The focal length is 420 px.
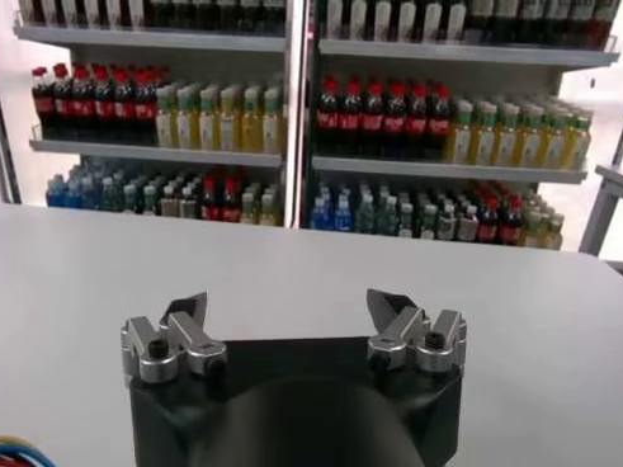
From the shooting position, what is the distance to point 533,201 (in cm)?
152.6

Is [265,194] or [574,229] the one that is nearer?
[265,194]

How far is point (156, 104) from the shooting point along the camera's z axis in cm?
139.0

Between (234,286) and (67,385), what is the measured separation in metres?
0.194

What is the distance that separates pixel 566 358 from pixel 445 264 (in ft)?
0.621

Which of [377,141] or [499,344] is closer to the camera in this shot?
[499,344]

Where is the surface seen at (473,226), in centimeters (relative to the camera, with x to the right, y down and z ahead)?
(54.2, -2.3, 142.4)

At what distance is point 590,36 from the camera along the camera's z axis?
4.165 feet

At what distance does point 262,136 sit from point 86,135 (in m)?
0.617

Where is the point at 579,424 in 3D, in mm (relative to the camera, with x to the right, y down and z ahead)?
(206, 147, 327)

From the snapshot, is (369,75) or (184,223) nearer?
(184,223)

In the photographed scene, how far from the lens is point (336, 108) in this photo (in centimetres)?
135.2

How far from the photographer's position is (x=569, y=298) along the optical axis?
1.641 feet

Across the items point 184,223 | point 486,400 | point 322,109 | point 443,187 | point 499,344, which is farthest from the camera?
point 443,187

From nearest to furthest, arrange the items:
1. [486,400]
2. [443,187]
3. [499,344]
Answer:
[486,400] < [499,344] < [443,187]

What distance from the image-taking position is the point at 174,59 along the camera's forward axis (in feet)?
5.265

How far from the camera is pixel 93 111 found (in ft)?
4.583

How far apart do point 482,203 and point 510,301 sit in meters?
1.043

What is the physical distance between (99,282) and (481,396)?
15.93 inches

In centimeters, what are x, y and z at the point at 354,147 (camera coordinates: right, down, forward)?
(14.1, -28.3, 140.2)

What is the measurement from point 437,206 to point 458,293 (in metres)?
1.057

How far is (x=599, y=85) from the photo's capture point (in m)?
1.526

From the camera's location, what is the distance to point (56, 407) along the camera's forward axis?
0.989 feet
